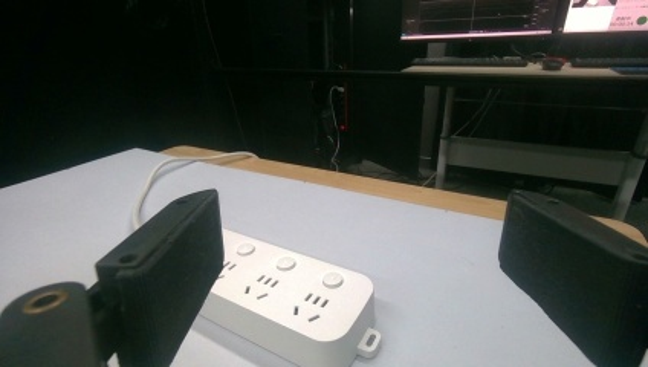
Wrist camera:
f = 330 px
**Which one is closer to the lens, the surface at (x=119, y=16) or the surface at (x=317, y=124), in this image? Answer in a sentence.**
Depth-wise, of the surface at (x=119, y=16) and the surface at (x=317, y=124), the nearer is the surface at (x=119, y=16).

**From the camera, how far is the surface at (x=314, y=158)? Answer in a sentence.**
Along the camera's viewing axis, the surface at (x=314, y=158) is 186.0 cm out.

**Let me know how far beyond the surface at (x=615, y=68) the surface at (x=329, y=153) sits along the viewing direction. Answer in a sentence.**
In this image, the surface at (x=329, y=153) is behind the surface at (x=615, y=68) by roughly 110.0 cm.

**the depth at the surface at (x=248, y=335)? Answer in a sentence.**
Relative to the camera, the surface at (x=248, y=335) sits at a depth of 23.2 cm.

**In the actual world, the surface at (x=317, y=124) is how far from the surface at (x=248, y=335)? Answer in a sentence.**
The surface at (x=317, y=124) and the surface at (x=248, y=335) sit about 177.7 cm from each other.

**Estimate depth: the surface at (x=563, y=253). Answer in a sentence.**
By my estimate, the surface at (x=563, y=253) is 7.5 cm from the camera.

